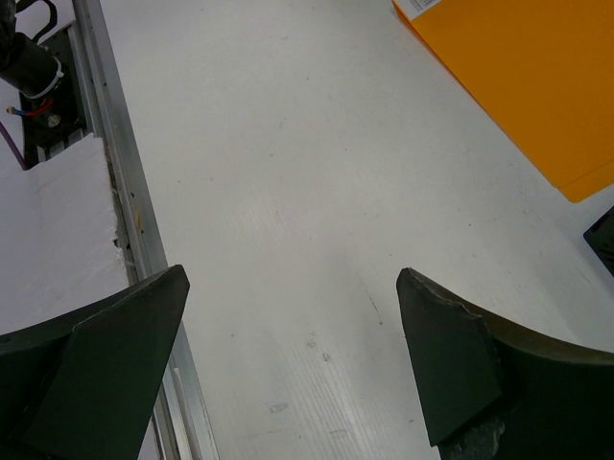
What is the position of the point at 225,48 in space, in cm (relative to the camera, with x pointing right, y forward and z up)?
(-9.4, 42.9, 21.5)

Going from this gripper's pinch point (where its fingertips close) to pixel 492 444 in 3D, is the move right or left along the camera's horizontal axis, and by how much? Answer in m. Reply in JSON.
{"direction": "right", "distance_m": 0.045}

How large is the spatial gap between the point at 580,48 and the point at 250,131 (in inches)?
11.29

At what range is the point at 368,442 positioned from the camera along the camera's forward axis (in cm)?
25.2

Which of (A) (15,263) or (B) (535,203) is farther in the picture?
(A) (15,263)

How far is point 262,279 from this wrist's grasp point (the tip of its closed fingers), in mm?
172

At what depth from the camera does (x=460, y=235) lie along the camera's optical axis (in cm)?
27.8

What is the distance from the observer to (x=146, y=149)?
1.363 ft

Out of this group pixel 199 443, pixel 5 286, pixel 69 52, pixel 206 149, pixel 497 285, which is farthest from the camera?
pixel 69 52

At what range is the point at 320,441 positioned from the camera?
0.262m

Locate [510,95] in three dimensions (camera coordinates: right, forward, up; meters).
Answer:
(0.163, 0.298, 0.113)

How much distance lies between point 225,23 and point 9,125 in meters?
0.349

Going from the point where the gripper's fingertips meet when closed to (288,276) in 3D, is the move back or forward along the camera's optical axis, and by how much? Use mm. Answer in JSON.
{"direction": "forward", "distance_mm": 162}

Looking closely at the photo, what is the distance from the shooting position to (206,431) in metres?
0.290

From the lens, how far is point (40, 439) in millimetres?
72

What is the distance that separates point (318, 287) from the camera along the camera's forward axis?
300 millimetres

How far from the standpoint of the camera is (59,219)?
0.422 meters

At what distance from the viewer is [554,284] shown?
0.816 feet

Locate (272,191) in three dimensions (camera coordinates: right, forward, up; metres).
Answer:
(-0.031, 0.343, 0.040)

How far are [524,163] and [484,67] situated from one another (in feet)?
0.309

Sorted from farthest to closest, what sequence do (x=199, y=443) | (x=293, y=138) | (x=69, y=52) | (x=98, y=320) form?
(x=69, y=52) > (x=293, y=138) > (x=199, y=443) > (x=98, y=320)

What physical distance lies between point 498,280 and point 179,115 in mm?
356

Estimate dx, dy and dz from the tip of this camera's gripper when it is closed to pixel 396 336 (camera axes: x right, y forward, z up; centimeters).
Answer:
(7.0, 12.0, -5.6)

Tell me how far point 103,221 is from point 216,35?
251 millimetres

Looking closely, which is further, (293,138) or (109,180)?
(109,180)

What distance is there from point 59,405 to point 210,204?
0.297 metres

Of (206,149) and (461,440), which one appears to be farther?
(206,149)
